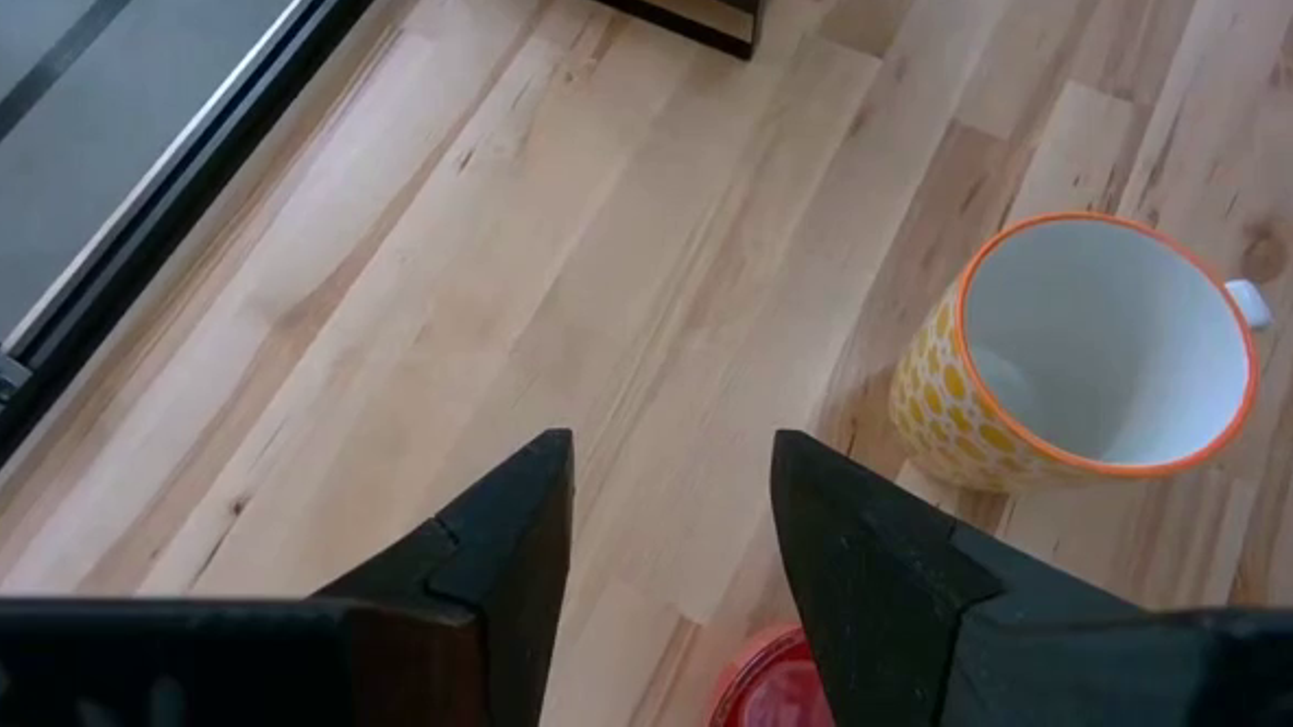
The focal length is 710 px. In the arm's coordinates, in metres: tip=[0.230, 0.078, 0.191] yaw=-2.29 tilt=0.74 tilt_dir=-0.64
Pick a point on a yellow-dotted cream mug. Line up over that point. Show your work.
Yellow-dotted cream mug: pixel (1077, 374)
Spot straight below the gripper: (679, 566)
Gap right in the image ≈ 0.158 m
Gap up in the image ≈ 0.068 m
Image right, in the arm's axes = (cos(yaw), sin(yaw)) = (cos(-2.29), sin(-2.29)) = (-0.659, -0.752)
Image up, in the arm's axes = (-sin(yaw), cos(yaw)) = (0.752, -0.659)
Move = gap right × image right + gap up × image up = 0.158 × (-0.659, -0.752) + 0.068 × (0.752, -0.659) = (-0.053, -0.164) m
Target = tip + move = (0.230, 0.078) + (-0.053, -0.164) = (0.177, -0.086) m
Length of the move = √((-0.053)² + (-0.164)²) = 0.172 m
Lined up before moving (within 0.02 m)? 0.172 ≥ 0.02, so no
